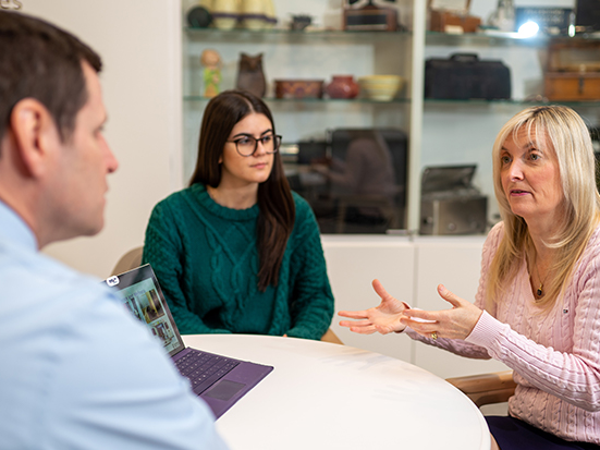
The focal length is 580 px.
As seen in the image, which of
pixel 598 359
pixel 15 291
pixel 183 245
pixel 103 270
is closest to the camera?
pixel 15 291

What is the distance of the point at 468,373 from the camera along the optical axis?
2.82 metres

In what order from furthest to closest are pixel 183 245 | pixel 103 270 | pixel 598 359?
pixel 103 270 > pixel 183 245 > pixel 598 359

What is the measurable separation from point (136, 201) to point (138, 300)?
54.5 inches

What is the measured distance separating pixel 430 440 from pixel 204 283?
1070mm

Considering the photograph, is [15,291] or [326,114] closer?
[15,291]

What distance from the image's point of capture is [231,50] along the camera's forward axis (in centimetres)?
289

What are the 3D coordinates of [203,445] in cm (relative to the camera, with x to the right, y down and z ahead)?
(-10, 22, 57)

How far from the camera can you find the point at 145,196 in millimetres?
2596

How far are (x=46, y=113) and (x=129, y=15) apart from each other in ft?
7.03

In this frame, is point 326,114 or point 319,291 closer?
point 319,291

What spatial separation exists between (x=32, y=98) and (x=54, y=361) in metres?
0.25

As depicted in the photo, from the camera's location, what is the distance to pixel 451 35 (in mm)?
2869

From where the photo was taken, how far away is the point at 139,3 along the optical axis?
2494mm

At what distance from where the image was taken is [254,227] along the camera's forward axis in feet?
6.53

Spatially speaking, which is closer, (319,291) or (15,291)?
(15,291)

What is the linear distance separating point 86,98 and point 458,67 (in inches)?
98.4

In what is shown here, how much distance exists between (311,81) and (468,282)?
125 centimetres

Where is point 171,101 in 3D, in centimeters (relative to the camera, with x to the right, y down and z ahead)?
(-57, -54, 257)

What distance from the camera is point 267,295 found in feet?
6.47

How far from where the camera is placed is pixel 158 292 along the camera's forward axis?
53.3 inches

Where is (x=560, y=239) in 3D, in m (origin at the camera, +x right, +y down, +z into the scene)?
(0.63, 0.03, 1.39)

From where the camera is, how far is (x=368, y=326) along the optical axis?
1.44m
